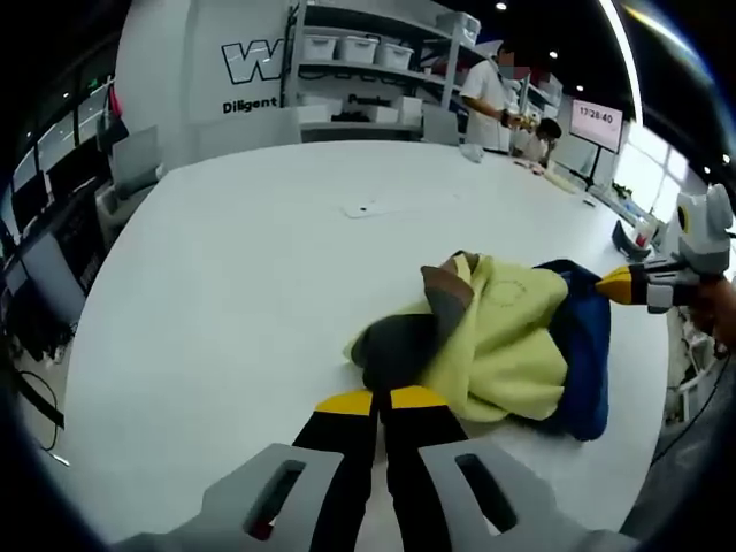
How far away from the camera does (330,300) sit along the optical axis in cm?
23.2

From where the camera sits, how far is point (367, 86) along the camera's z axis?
210.4 centimetres

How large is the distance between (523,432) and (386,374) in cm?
14.4

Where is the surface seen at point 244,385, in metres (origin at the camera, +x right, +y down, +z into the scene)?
(-0.099, 0.084, 0.155)

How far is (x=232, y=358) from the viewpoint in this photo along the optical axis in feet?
0.56

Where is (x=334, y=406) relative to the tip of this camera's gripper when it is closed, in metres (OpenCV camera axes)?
(-0.013, 0.002, -0.038)

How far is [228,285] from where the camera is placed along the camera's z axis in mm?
230

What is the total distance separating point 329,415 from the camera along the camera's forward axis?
8.0 centimetres

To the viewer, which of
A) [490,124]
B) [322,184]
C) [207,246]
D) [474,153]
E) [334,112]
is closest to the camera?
[207,246]

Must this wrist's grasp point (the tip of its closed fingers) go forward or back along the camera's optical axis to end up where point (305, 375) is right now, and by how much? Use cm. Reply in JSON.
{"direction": "forward", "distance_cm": 4.7}

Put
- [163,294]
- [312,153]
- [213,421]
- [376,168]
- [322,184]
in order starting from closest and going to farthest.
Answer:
[213,421] → [163,294] → [322,184] → [376,168] → [312,153]

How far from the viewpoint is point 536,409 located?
0.416 feet

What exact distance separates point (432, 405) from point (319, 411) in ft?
0.14

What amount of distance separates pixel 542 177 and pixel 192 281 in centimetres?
147.0

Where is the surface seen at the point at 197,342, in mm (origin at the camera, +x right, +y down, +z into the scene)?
(-160, 60, 173)

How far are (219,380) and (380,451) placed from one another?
133 millimetres

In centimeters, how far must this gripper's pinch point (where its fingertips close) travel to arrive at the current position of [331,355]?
7.2

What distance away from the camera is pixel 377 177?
0.52 meters

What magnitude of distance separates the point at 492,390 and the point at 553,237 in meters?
0.46

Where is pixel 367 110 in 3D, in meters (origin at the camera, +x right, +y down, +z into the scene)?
(-0.060, -1.642, 2.030)

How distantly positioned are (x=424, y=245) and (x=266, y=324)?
0.22 metres

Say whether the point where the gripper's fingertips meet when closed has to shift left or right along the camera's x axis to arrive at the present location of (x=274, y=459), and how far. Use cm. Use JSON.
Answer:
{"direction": "left", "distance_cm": 2.5}

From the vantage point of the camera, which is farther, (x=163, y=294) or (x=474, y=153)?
(x=474, y=153)

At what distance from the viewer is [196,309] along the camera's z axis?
0.652 ft

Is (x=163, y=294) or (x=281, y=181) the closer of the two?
(x=163, y=294)

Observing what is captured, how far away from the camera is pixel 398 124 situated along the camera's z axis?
197.6 centimetres

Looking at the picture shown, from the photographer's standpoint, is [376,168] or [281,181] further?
[376,168]
